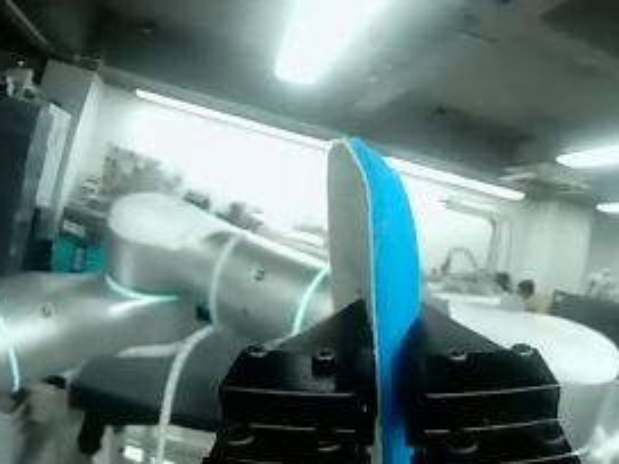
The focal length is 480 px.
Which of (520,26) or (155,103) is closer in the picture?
(520,26)

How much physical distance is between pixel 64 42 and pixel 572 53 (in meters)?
6.118

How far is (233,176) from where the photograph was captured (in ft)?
20.162

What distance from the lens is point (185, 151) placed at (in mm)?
6139

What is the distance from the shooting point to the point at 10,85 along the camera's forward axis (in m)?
5.260

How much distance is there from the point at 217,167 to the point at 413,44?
320.4 cm

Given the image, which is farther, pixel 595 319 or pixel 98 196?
pixel 98 196

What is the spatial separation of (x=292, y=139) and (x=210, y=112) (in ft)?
3.793

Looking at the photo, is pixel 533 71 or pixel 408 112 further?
pixel 408 112

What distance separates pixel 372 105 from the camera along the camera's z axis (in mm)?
4942

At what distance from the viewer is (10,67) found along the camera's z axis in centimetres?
552.8

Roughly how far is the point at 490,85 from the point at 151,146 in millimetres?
4321

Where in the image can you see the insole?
[378,260]

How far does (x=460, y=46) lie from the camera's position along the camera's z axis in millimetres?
3495

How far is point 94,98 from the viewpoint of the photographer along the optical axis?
238.26 inches

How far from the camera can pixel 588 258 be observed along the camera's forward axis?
5.846 meters

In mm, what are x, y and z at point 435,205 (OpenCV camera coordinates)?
(1653, -327, 6159)

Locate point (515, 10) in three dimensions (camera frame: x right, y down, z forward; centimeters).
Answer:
(123.8, -133.4, 249.6)
